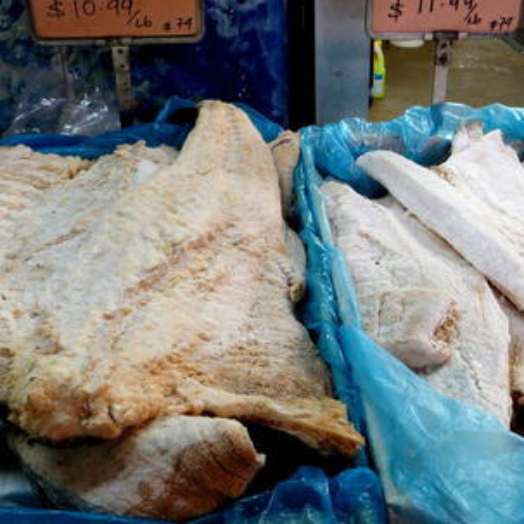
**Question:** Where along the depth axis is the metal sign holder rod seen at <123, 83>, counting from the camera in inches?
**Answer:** 38.5 inches

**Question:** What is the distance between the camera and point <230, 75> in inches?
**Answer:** 42.3 inches

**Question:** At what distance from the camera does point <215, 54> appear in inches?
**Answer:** 41.6 inches

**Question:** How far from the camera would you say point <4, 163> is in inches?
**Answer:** 36.0 inches

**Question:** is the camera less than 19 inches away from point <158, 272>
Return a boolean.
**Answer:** false

